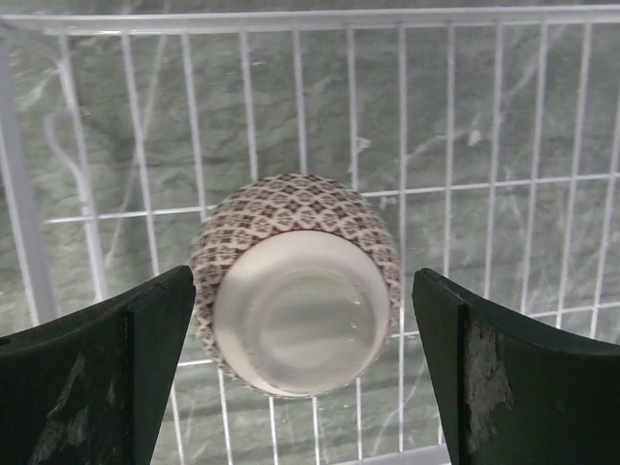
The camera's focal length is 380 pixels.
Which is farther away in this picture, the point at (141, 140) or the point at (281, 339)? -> The point at (141, 140).
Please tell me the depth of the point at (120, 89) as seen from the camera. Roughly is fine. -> 9 in.
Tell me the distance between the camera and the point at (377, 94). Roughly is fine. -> 9 in.
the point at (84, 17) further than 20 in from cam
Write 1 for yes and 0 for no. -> 0
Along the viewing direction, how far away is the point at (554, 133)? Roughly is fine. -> 10 in.
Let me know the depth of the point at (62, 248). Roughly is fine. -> 9 in.
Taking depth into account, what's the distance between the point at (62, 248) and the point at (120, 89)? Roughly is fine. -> 4 in.
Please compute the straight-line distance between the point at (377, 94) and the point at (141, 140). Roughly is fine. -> 6 in.
